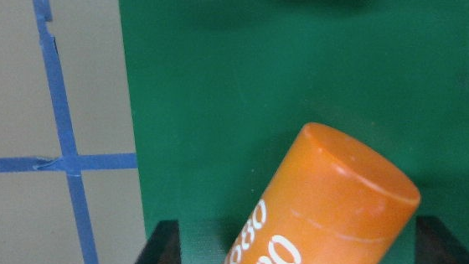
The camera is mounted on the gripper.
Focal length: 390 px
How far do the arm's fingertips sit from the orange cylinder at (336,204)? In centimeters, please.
About 5 centimeters

